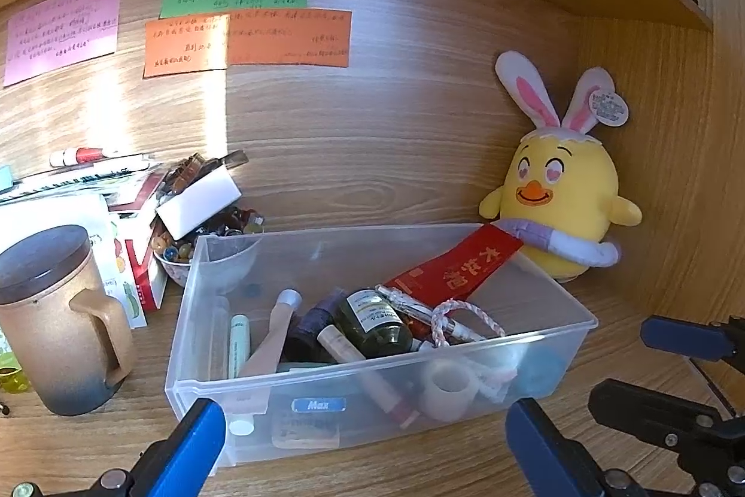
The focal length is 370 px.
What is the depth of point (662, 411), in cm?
9.1
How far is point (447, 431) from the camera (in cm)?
22.6
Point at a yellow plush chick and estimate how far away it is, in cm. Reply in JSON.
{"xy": [557, 199], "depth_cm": 33.5}
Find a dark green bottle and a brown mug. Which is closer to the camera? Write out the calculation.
Dark green bottle: pixel (367, 320), depth ≈ 24.9 cm
Brown mug: pixel (68, 336), depth ≈ 16.8 cm
Compare the depths: 16.8 < 24.9
Closer: brown mug
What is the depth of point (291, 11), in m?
0.272
